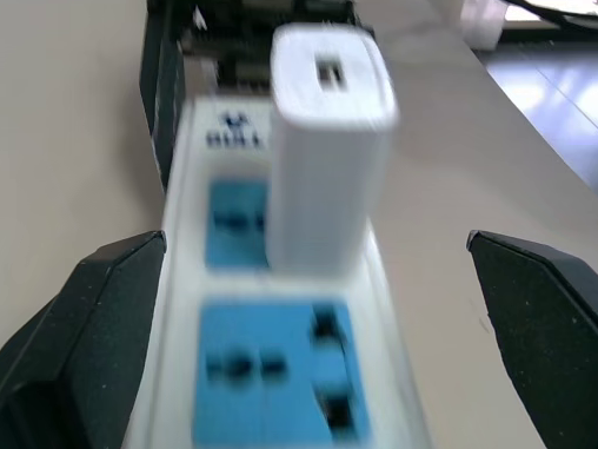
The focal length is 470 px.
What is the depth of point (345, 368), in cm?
9.9
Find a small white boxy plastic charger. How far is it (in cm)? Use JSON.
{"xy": [333, 96], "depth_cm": 8.7}
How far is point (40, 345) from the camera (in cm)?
6.2
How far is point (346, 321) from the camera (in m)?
0.106
